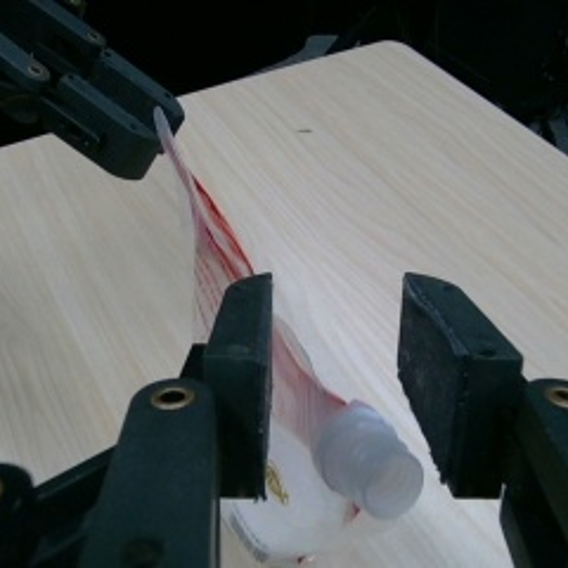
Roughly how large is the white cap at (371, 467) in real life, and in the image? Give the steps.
True size ≈ 2.4 cm
Edge pixels: (328, 424), (409, 505)
Size in the image = sqrt((409 - 328)^2 + (505 - 424)^2) = 115 px
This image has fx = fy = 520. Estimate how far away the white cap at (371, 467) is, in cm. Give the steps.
Depth = focal length * true size / size in the image = 520 * 2.4 / 115 = 10.9 cm
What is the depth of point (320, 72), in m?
0.579
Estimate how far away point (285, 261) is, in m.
0.404
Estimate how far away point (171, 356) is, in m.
0.344
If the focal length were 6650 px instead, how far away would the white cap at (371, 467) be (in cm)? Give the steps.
Depth = focal length * true size / size in the image = 6650 * 2.4 / 115 = 138.8 cm
